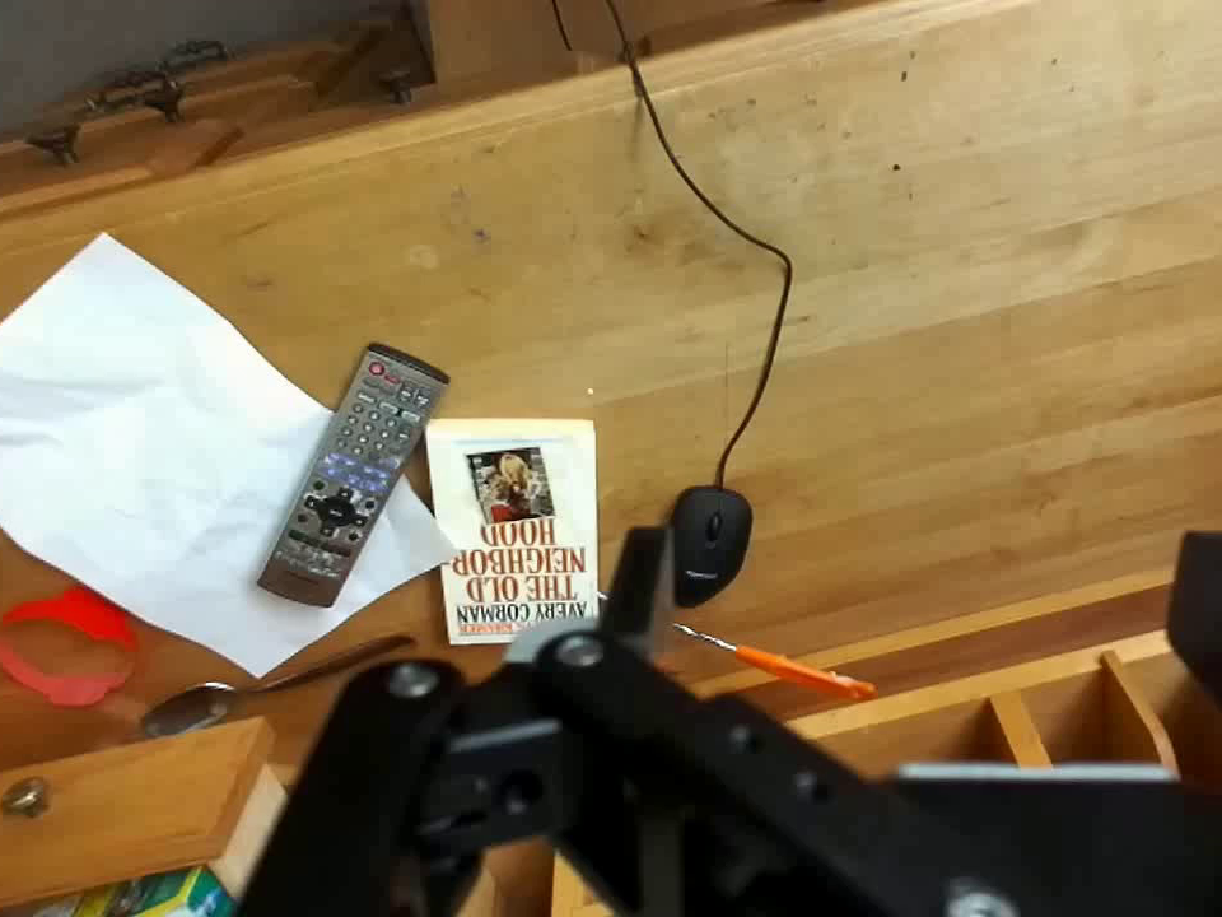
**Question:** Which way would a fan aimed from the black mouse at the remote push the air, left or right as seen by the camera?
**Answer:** Left.

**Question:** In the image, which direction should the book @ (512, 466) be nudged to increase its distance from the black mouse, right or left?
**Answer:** Left.

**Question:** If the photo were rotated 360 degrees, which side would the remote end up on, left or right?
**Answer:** Left.

